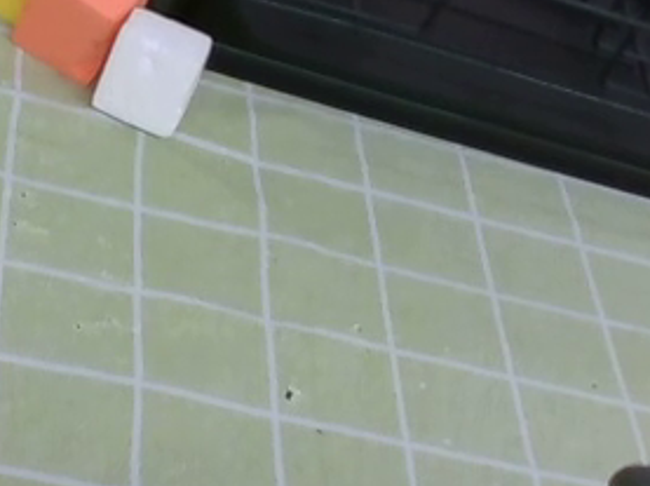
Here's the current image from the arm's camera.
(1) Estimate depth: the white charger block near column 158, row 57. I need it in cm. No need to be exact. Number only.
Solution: 52
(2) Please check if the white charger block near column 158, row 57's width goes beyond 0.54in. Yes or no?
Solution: Yes.
